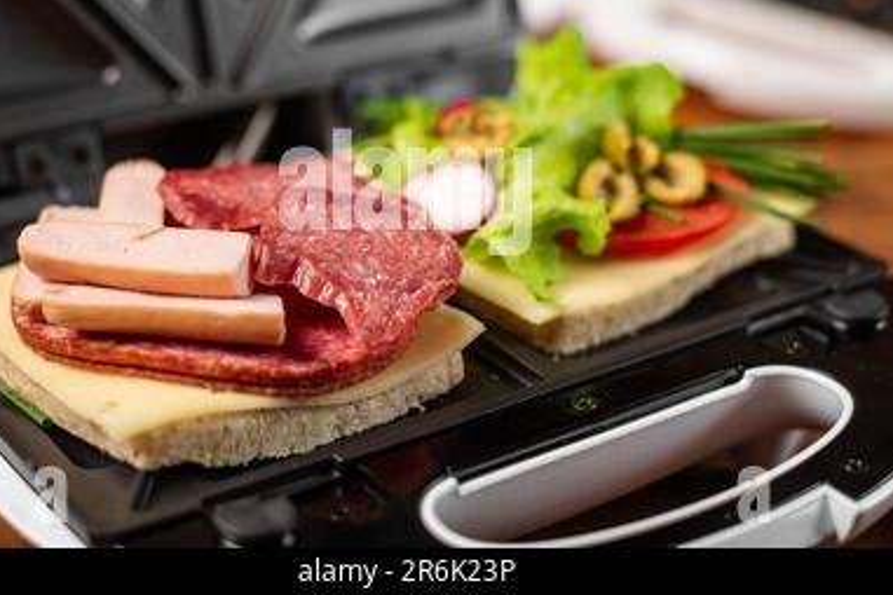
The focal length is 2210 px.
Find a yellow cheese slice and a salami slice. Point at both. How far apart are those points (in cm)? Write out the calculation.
Yellow cheese slice: pixel (172, 399), depth ~ 53.4 cm
Salami slice: pixel (228, 366), depth ~ 53.5 cm
Offset across the image ~ 1.6 cm
Depth offset = 53.5 - 53.4 = 0.1 cm
Distance = sqrt(offset across the image**2 + depth offset**2) = sqrt(1.6**2 + 0.1**2) = 1.6 cm
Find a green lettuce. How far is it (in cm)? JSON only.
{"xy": [547, 151], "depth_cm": 63.9}
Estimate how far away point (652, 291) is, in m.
0.611
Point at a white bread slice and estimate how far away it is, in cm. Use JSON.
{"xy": [195, 408], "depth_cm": 53.0}
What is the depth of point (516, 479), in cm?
54.2
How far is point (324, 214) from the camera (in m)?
0.583
